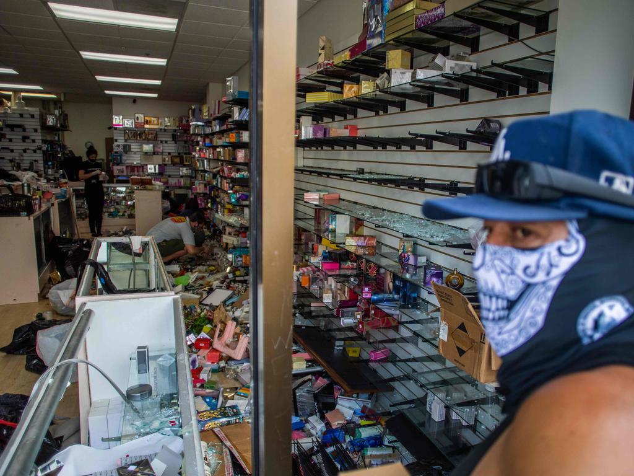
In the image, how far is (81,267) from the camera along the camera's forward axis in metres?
3.51

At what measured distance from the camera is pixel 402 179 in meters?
3.17

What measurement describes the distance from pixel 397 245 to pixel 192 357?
6.49 feet

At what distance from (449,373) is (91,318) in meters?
2.12

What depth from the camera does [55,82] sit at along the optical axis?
39.0ft

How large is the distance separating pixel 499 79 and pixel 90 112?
18.1 metres

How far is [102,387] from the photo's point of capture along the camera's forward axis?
2.39 metres

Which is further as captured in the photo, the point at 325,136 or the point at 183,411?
the point at 325,136

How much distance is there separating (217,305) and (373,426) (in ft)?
9.84

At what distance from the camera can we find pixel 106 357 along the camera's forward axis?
8.00ft

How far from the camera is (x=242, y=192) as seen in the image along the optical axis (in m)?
7.41

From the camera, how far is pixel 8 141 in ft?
39.3

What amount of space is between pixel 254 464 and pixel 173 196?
46.9 feet

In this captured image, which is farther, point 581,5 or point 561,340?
point 581,5

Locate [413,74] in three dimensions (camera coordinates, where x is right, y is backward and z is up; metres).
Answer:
(0.62, -2.91, 1.05)

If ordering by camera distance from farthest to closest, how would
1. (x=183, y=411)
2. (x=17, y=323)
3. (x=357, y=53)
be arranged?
(x=17, y=323) > (x=357, y=53) > (x=183, y=411)

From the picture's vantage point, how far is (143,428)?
5.96ft

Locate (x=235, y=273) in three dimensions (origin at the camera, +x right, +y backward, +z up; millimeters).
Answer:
(-1255, -6965, -549)

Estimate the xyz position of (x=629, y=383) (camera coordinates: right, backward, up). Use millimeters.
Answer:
(311, -449, -145)

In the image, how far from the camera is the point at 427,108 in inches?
122

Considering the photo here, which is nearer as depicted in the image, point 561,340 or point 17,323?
point 561,340

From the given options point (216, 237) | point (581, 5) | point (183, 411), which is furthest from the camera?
point (216, 237)

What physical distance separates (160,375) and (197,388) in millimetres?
1684
